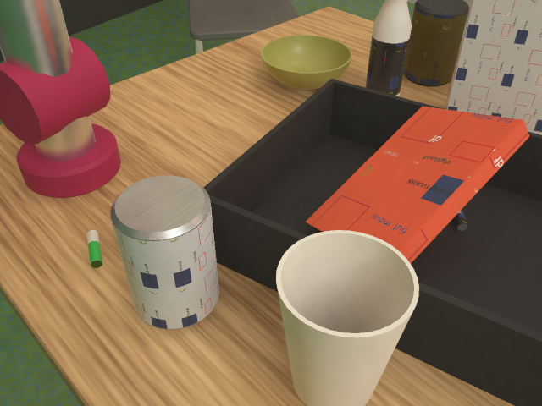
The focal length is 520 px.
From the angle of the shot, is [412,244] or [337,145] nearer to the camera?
[412,244]

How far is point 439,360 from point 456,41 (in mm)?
488

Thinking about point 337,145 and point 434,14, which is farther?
point 434,14

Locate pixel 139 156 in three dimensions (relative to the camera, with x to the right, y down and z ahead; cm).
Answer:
(-15.8, -5.5, 62.3)

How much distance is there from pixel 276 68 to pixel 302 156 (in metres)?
0.170

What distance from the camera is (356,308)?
15.24 inches

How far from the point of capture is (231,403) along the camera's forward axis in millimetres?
380

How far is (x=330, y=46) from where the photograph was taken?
2.589ft

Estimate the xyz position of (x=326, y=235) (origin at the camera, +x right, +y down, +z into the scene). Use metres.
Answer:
(0.038, 0.022, 0.355)

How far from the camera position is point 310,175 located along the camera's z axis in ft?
1.932

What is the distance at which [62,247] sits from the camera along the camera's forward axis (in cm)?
50.5

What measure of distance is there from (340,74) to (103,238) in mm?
401

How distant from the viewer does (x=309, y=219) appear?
1.653 feet

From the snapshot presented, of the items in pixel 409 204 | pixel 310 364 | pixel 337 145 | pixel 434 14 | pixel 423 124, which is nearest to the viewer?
pixel 310 364

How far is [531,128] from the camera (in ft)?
2.090

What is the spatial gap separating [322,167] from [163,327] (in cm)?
27.2

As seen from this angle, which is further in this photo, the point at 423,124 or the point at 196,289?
the point at 423,124

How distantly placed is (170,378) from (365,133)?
1.214 feet

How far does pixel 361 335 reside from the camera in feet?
0.954

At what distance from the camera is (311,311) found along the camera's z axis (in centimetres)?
38.9

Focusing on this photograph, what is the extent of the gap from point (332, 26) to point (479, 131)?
1.808 ft

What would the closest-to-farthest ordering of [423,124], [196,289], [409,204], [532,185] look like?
1. [196,289]
2. [409,204]
3. [423,124]
4. [532,185]

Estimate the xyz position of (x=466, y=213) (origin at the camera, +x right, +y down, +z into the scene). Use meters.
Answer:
(0.203, 0.011, 0.538)
